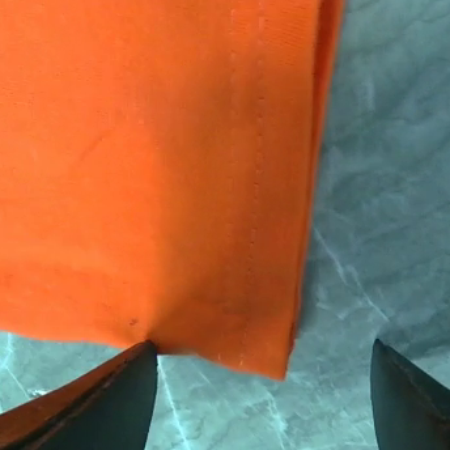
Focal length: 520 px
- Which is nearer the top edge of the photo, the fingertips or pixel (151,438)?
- the fingertips
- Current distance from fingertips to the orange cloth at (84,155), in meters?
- 0.071 meters
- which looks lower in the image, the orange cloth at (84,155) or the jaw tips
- the jaw tips
